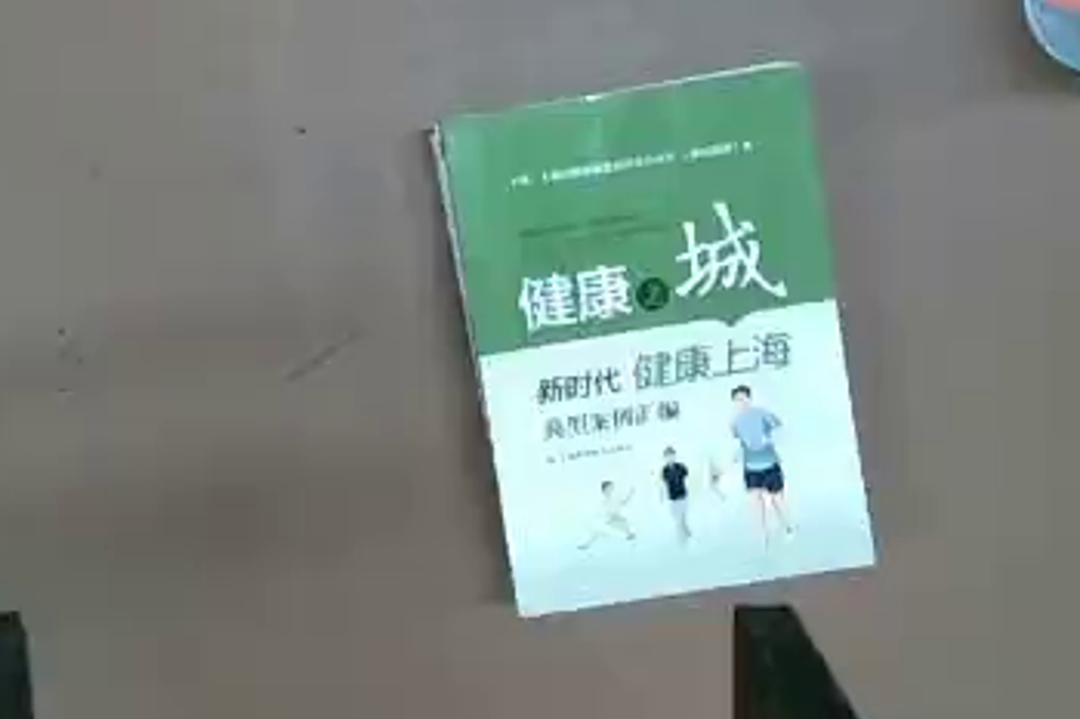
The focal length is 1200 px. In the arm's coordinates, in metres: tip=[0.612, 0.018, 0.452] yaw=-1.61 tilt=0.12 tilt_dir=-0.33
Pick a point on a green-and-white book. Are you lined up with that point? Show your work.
Green-and-white book: pixel (661, 334)
Spot straight below the gripper: (415, 301)
Offset right in the picture ≈ 0.117 m
Offset up in the picture ≈ -0.013 m
Picture right, in the arm's axes = (cos(yaw), sin(yaw)) = (cos(-1.61), sin(-1.61)) = (-0.039, -0.999)
Picture up, in the arm's axes = (-sin(yaw), cos(yaw)) = (0.999, -0.039)
Move = offset right · picture right + offset up · picture up = 0.117 · (-0.039, -0.999) + (-0.013) · (0.999, -0.039) = (-0.018, -0.116) m
Target = tip + move = (0.612, 0.018) + (-0.018, -0.116) = (0.594, -0.098) m
Distance to move = √((-0.018)² + (-0.116)²) = 0.117 m
Lined up (within 0.02 m)? 0.117 ≥ 0.02, so no
